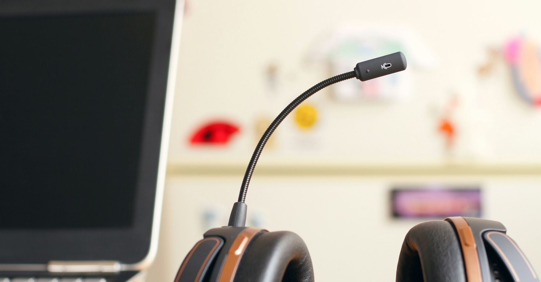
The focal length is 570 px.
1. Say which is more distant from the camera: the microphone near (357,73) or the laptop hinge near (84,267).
the laptop hinge
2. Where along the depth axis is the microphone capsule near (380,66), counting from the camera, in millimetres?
307 millimetres
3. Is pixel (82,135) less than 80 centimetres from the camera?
yes
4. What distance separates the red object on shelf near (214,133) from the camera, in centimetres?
90.3 centimetres
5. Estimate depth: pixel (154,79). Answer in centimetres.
40.2 centimetres
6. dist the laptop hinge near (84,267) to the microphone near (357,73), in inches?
8.5 inches
